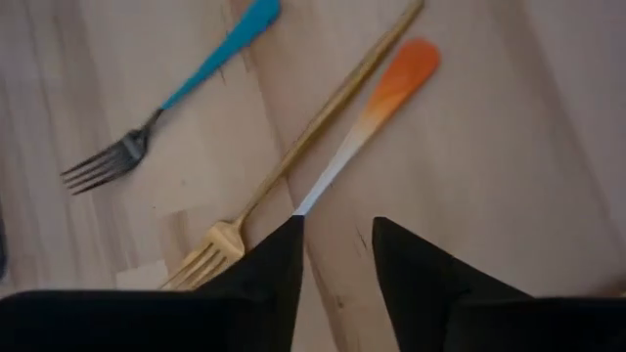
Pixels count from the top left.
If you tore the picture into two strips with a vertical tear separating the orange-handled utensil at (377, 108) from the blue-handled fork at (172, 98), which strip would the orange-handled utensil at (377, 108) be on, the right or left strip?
right
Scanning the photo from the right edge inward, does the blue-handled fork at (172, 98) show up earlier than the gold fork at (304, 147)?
no
